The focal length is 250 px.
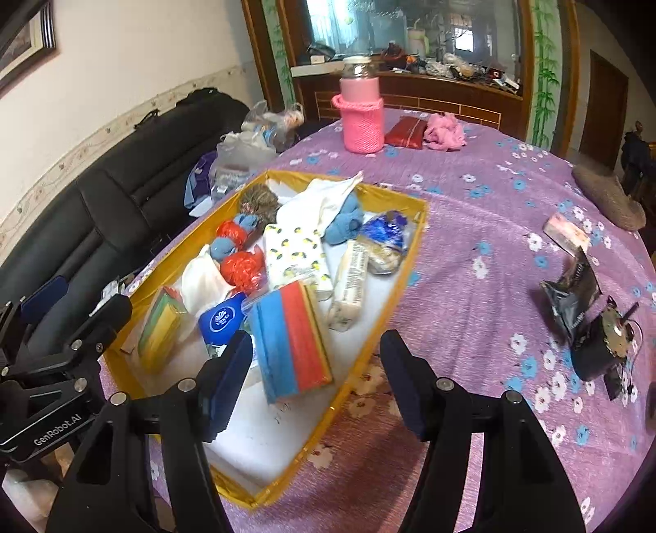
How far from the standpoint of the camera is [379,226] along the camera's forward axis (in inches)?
9.40

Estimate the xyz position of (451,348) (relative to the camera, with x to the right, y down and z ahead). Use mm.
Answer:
(113, 66, 180)

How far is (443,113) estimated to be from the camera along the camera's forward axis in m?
0.871

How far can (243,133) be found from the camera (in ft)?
3.286

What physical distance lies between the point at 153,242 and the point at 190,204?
23.8 centimetres

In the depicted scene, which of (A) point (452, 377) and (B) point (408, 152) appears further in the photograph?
(B) point (408, 152)

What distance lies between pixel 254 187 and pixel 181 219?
837 mm

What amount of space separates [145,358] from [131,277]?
30.50 inches

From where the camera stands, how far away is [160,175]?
0.911 meters

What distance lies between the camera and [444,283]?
0.732 feet

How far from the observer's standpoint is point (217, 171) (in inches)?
36.63

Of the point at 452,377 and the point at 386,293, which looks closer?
the point at 452,377

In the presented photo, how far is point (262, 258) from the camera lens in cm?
23.9

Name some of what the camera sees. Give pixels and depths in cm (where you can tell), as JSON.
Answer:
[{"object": "pink cloth", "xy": [444, 131], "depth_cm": 40.7}, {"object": "lemon-print tissue pack", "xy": [295, 254], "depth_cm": 21.9}, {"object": "black foil bag", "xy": [574, 295]}, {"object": "small pink pack", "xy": [565, 233]}, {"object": "green-and-yellow sponge pack", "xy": [160, 328], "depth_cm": 19.0}, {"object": "yellow-rimmed box", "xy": [410, 245]}]

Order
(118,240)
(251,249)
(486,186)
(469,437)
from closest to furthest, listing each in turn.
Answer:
(469,437), (251,249), (486,186), (118,240)

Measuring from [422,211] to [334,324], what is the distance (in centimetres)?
15.2

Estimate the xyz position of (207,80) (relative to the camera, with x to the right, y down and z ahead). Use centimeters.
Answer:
(-64.8, -113.8, 110.8)

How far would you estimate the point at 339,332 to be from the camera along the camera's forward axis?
0.681 ft
